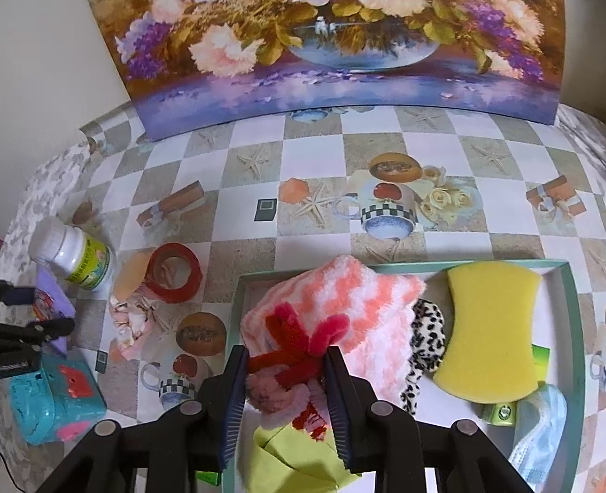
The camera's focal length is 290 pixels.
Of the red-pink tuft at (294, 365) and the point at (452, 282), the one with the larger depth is the point at (452, 282).
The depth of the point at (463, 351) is sixteen centimetres.
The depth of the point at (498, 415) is fifteen centimetres.
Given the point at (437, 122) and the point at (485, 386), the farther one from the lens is the point at (437, 122).
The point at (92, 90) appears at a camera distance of thirty-eight centimetres.
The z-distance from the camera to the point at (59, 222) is twenty-two centimetres.
